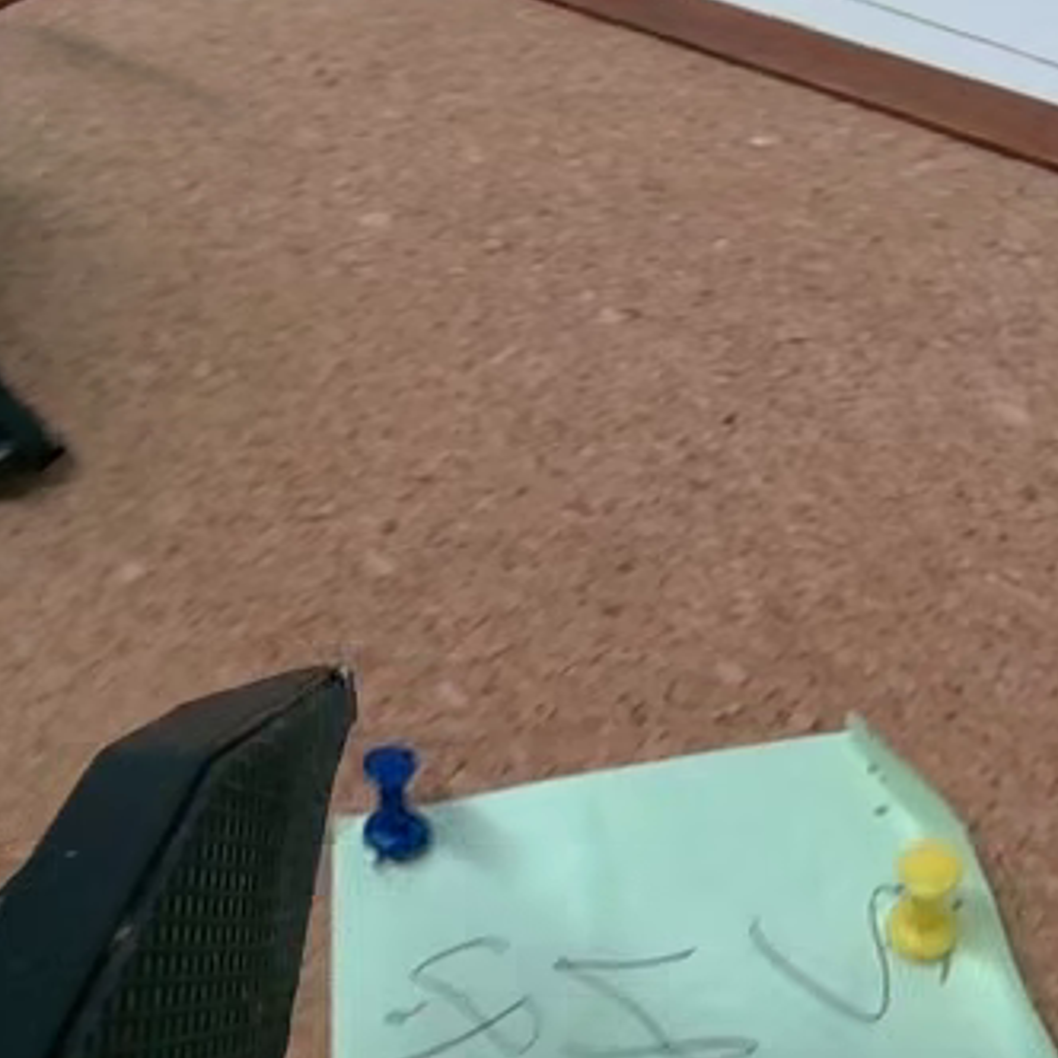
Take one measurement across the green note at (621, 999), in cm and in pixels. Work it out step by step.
True size: about 7.3 cm
Edges: (334, 1052), (1001, 930)
Size in the image = sqrt((1001 - 334)^2 + (1052 - 930)^2) = 678 px
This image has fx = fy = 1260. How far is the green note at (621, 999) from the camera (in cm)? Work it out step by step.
Distance from the camera = focal length * true size / size in the image = 1260 * 7.3 / 678 = 13.6 cm
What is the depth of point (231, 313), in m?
0.213
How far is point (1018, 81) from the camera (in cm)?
28.1
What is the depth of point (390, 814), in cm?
14.6
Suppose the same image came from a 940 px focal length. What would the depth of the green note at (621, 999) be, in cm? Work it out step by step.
Distance from the camera = focal length * true size / size in the image = 940 * 7.3 / 678 = 10.1 cm
